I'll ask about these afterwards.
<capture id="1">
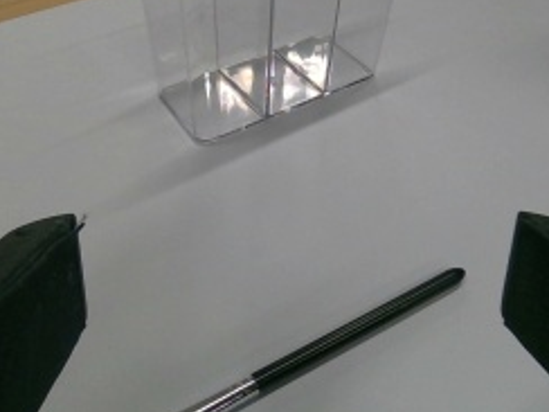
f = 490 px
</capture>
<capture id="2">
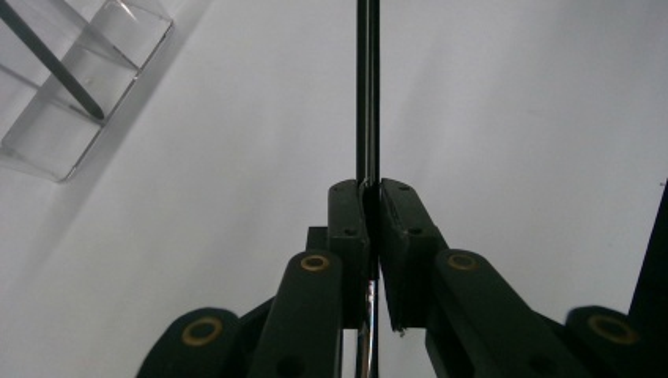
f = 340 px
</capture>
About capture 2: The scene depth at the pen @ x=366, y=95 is 87 millimeters.
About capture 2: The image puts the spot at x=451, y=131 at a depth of 190 millimeters.
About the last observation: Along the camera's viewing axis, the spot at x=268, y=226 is 186 millimeters out.
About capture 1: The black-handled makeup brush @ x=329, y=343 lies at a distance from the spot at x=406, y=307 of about 36 millimeters.
